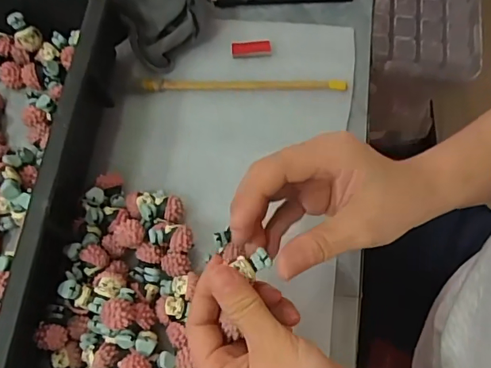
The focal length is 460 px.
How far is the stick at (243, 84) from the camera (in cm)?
38.0
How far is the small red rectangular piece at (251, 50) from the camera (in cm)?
39.0
